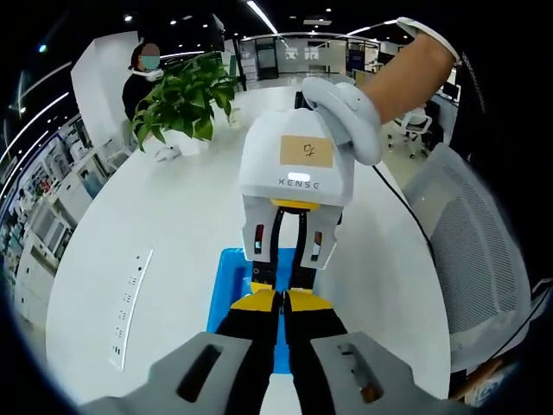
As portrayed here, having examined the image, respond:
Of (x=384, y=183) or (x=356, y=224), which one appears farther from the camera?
(x=384, y=183)

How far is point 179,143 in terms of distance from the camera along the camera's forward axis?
556mm

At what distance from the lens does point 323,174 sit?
8.3cm

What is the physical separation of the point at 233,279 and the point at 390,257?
0.270m

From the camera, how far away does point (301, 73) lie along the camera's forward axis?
4.903 meters

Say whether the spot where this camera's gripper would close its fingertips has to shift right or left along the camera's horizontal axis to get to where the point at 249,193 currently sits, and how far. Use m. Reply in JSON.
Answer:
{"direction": "left", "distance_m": 0.020}

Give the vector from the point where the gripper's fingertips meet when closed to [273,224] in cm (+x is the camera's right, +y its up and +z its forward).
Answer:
(-1.0, 4.5, 3.9)

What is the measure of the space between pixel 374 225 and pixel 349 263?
10.1cm

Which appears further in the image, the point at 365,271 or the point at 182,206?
the point at 182,206

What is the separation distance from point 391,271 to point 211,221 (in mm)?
361

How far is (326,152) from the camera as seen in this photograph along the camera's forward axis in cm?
8.3

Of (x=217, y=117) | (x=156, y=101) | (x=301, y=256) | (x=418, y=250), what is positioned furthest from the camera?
(x=217, y=117)

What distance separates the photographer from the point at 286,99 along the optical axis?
1.009m

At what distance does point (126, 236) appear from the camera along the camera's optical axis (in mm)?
351

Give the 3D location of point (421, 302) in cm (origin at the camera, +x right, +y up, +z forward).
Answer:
(23.1, -15.4, 20.3)

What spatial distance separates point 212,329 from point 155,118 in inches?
22.38

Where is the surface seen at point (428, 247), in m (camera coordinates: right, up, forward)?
(0.291, -0.077, 0.267)

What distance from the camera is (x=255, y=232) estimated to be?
6.21 inches

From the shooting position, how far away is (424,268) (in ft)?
0.791

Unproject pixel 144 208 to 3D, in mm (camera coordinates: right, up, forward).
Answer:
(-390, 0, 418)

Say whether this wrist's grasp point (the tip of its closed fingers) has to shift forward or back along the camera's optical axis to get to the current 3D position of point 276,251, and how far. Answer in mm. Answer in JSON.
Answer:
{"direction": "forward", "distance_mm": 51}

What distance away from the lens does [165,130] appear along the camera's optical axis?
47.7 cm

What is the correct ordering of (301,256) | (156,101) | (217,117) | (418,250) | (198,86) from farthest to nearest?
(217,117) → (156,101) → (198,86) → (418,250) → (301,256)

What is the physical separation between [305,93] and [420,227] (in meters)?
0.364

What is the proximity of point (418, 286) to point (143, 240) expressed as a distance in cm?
57.8

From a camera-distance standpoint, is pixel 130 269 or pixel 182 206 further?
pixel 182 206

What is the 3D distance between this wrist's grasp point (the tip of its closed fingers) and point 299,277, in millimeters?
44
